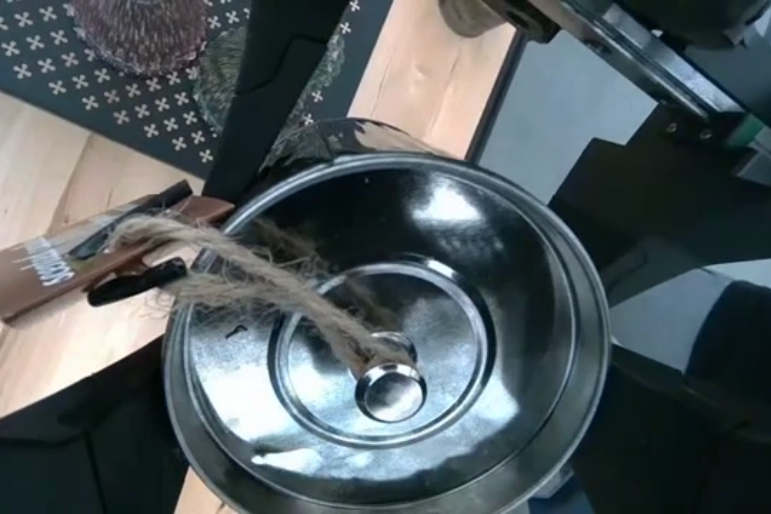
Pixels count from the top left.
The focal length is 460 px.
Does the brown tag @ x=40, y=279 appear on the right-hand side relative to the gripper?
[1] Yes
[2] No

2

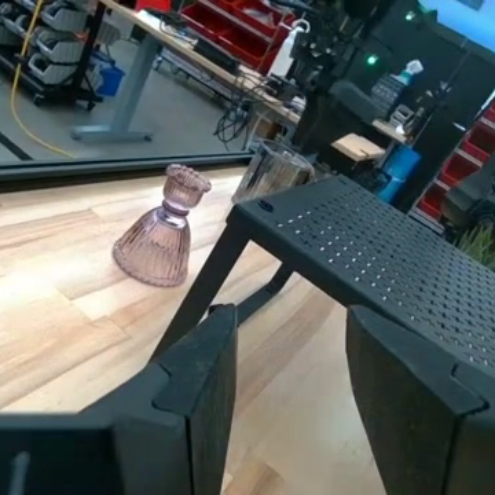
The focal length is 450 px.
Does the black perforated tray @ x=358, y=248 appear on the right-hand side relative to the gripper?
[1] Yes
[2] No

1

